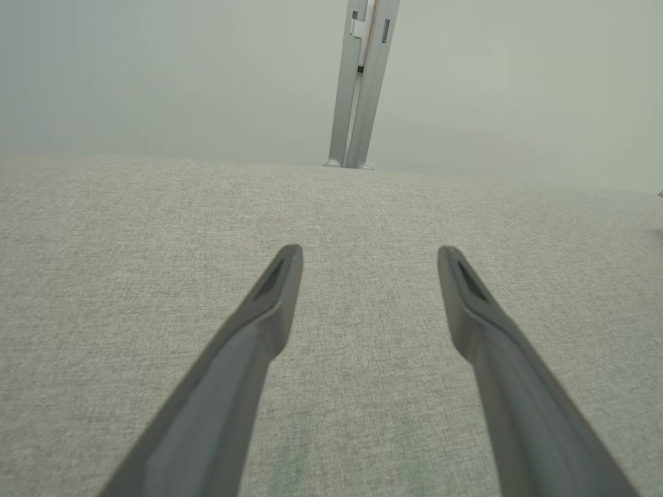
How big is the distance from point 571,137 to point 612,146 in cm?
13.7

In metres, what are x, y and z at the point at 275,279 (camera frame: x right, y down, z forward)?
(-0.015, 0.008, 0.091)

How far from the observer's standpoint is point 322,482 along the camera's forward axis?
13.4 cm

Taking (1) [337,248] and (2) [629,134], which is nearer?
(1) [337,248]

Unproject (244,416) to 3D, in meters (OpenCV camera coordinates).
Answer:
(-0.017, 0.033, 0.068)

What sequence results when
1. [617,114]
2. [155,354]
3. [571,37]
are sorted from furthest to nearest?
[617,114], [571,37], [155,354]

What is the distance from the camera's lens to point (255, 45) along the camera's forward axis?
21.11 inches

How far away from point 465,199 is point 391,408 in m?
0.251

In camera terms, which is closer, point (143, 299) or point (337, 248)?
point (143, 299)

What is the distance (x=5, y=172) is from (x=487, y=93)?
709 mm

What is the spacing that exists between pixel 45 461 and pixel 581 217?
45.9cm

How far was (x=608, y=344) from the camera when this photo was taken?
0.202 meters

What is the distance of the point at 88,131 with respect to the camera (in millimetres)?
584

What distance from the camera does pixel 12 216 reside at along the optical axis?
0.234 m

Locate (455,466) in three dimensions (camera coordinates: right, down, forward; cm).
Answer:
(5.3, 9.4, 14.2)

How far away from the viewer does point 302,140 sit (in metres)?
0.645

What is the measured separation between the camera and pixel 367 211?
0.290 m

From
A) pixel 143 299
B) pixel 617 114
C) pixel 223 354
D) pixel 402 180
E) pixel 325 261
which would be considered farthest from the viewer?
pixel 617 114

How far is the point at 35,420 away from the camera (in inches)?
5.48

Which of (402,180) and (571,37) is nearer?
(402,180)

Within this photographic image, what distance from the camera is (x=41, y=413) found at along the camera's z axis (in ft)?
0.465

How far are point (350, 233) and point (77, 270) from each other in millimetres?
172

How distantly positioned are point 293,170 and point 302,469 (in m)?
0.281
